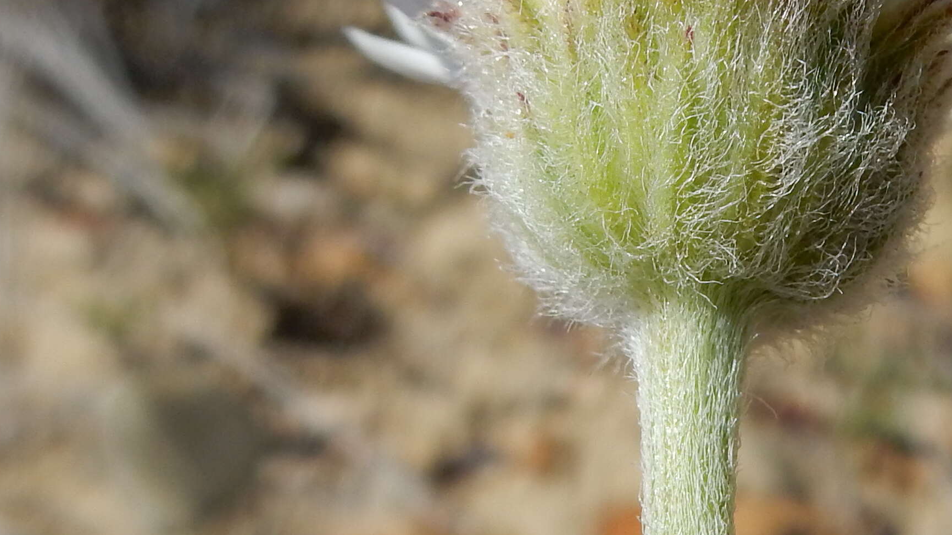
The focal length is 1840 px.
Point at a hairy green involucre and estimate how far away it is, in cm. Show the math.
Pixel: (706, 117)
Endpoints: (478, 117), (944, 117)
Apparent span = 944 − 478 = 466 px
True span ≈ 1.5 cm
Depth = focal length × true span ÷ apparent span = 1840 × 1.5 ÷ 466 = 5.9 cm
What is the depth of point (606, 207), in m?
0.057
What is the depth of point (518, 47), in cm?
5.9
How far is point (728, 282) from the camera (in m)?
0.057
